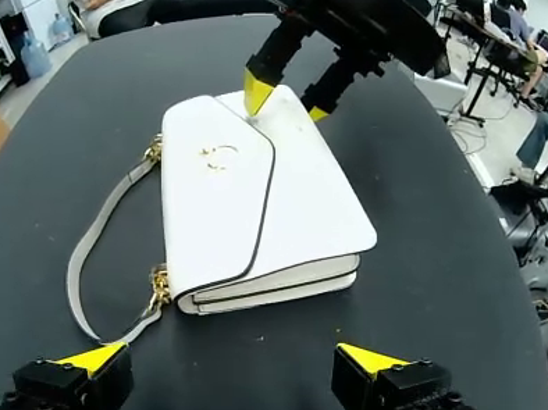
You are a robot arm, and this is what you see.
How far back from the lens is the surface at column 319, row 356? ~0.19 m.
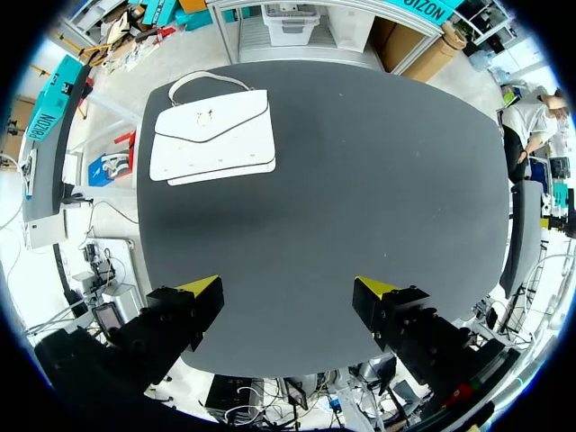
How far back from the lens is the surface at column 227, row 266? ~0.32 m.
